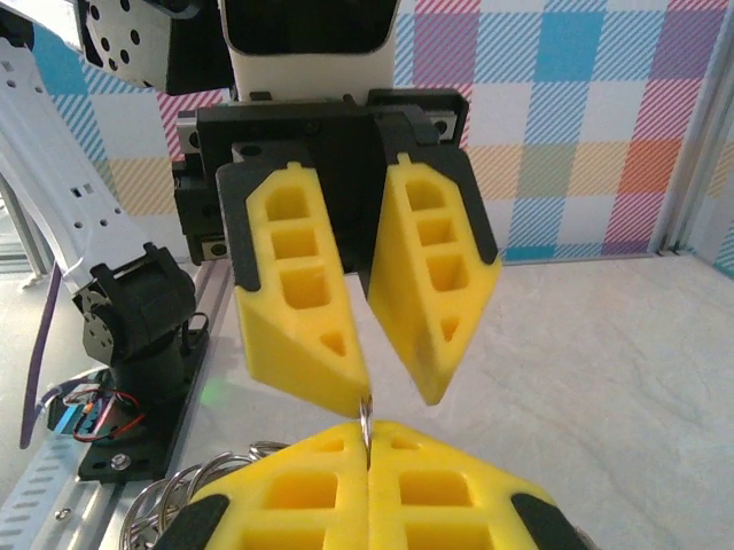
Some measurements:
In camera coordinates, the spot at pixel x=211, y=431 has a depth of 409 mm.
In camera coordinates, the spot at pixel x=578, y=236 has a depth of 774 mm.
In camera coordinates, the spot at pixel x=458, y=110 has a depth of 161 mm.
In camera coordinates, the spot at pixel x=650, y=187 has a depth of 741 mm.
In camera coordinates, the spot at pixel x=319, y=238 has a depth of 112 mm.
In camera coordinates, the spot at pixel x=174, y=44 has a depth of 194 mm.
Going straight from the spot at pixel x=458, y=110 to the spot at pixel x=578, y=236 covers 701 mm.
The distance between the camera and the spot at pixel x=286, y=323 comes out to 101 mm.
